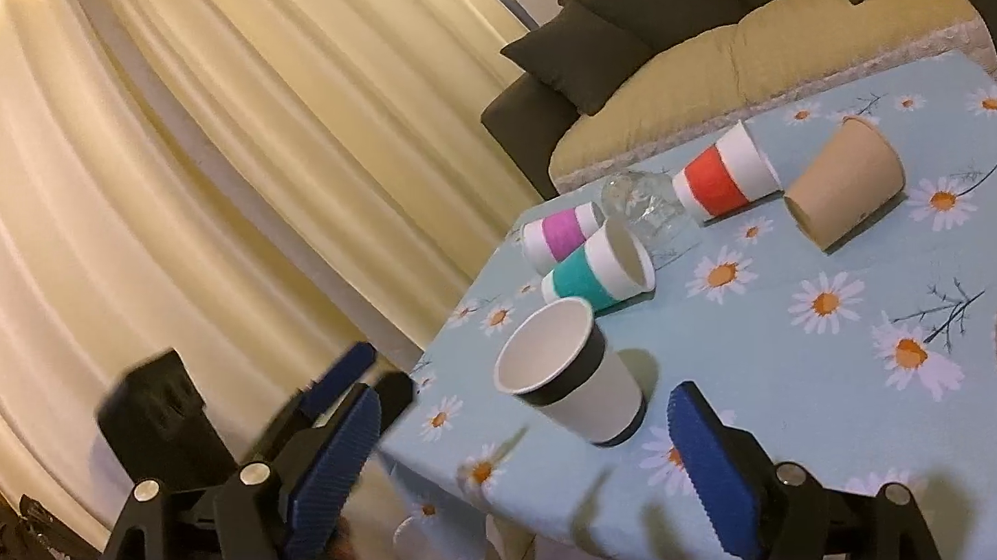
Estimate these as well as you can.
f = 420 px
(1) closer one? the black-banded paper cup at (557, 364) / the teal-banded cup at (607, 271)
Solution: The black-banded paper cup
